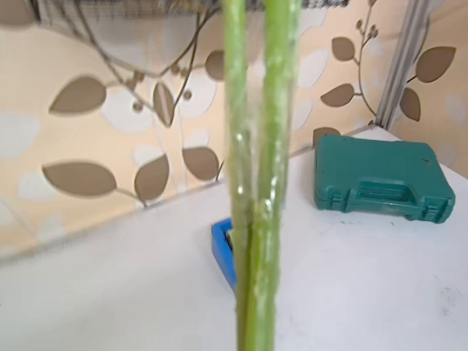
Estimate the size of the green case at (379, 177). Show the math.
True size ≈ 24.4 cm
Edges: (314, 170), (448, 185)
Apparent size = √((448 - 314)² + (185 - 170)²) = 135 px
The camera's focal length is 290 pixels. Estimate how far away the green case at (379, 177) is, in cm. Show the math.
Distance = focal length × true size / apparent size = 290 × 24.4 / 135 = 52.4 cm
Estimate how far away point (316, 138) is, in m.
0.740
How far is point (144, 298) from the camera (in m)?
0.436
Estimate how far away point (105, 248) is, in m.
0.504
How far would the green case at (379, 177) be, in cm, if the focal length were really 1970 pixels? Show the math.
Distance = focal length × true size / apparent size = 1970 × 24.4 / 135 = 356.1 cm
